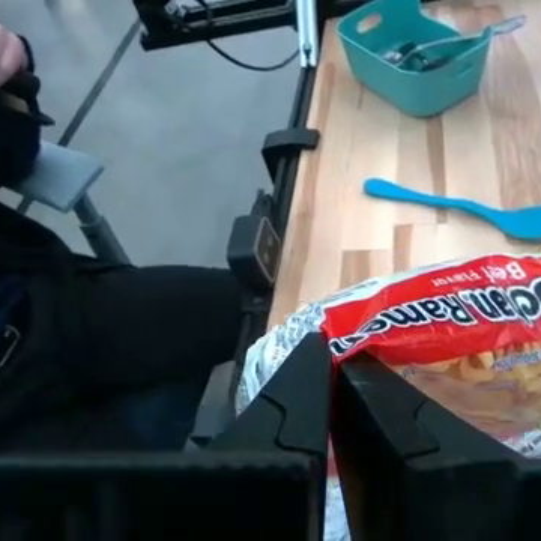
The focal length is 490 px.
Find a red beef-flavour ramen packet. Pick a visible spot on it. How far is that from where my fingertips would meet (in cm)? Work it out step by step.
Where the fingertips would meet: at (331, 356), depth ≈ 10.9 cm
Red beef-flavour ramen packet: at (505, 331), depth ≈ 11.3 cm
Forward = object depth - fingertip depth = 11.3 - 10.9 = 0.4 cm
Right of the fingertips ≈ 4.1 cm
Down from the fingertips ≈ -0.5 cm
Straight-line distance = sqrt(forward^2 + right^2 + down^2) = sqrt(0.4^2 + 4.1^2 + (-0.5)^2) = 4.1 cm
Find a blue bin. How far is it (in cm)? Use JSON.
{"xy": [389, 23], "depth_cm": 56.0}
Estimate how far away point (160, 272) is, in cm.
80.4
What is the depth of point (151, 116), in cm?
224.9
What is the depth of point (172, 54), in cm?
256.2
